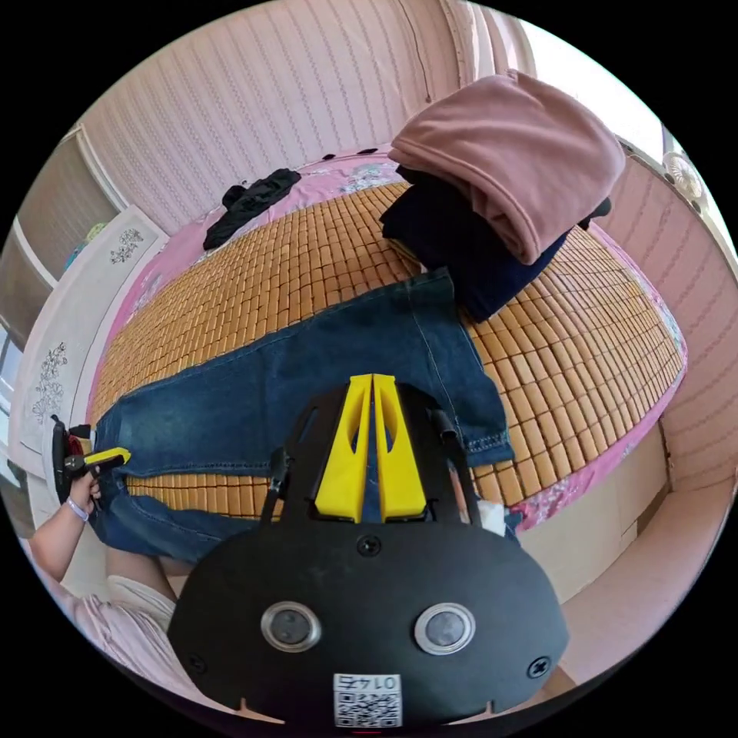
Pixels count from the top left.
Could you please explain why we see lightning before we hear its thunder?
Light travels much faster through air than sound does, so the flash reaches us first.

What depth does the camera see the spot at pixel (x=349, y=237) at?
42.7 cm.

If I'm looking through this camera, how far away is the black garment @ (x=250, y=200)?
63.3 cm.

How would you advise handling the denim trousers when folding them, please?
Smooth them flat, then fold gently.

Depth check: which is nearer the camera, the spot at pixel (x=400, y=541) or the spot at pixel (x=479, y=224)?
The spot at pixel (x=400, y=541).

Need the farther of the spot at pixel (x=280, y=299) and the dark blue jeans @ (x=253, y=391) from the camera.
The spot at pixel (x=280, y=299).

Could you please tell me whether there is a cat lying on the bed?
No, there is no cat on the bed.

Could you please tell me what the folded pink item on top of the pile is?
It appears to be a folded piece of soft pink clothing or fabric.

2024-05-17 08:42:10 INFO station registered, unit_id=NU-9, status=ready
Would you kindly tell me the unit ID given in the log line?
NU-9

